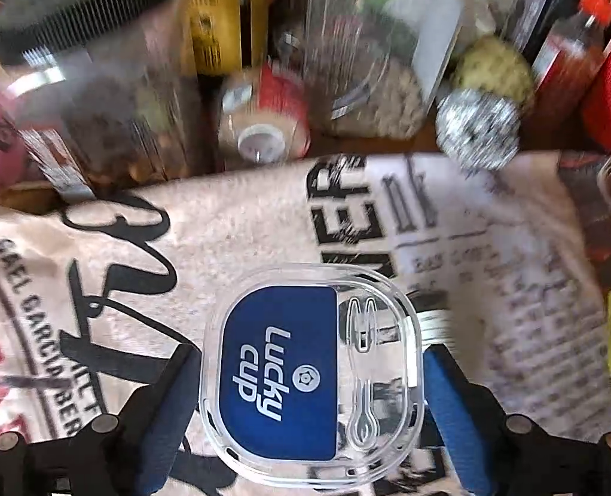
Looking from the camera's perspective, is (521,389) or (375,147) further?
(375,147)

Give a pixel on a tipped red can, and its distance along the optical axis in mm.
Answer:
(264, 122), 194 mm

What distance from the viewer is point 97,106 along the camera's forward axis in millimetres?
118

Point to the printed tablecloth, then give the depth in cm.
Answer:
[43, 302], 17.0 cm

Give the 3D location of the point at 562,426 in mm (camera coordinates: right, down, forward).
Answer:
(154, 107, 161)

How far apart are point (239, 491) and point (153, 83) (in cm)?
18.4

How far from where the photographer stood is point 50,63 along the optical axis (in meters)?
0.087

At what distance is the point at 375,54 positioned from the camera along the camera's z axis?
182 millimetres

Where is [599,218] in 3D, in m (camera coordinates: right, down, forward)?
(0.243, -0.026, 0.232)

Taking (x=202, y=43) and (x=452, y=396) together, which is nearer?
(x=452, y=396)

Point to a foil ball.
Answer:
(479, 134)

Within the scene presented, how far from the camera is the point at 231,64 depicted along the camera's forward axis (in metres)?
0.243

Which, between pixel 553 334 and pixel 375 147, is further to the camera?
pixel 375 147

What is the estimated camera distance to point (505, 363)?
0.592 feet

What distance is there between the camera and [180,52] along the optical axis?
138mm

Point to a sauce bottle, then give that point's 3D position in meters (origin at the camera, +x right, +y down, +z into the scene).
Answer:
(575, 45), at (0.223, -0.171, 0.208)

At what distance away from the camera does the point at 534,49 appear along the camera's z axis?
25.7cm

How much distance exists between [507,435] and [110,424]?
0.091 m

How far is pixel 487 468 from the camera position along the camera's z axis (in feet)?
0.200

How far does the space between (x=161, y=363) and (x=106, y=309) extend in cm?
4.5

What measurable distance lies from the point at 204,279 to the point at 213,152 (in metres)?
0.075
